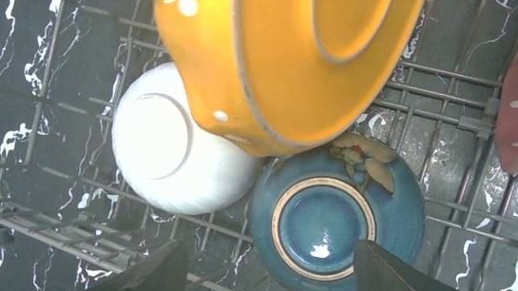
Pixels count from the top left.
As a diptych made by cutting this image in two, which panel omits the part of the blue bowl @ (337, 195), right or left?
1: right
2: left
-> 2: left
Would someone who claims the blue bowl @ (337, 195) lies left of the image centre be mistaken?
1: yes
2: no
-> 1: yes
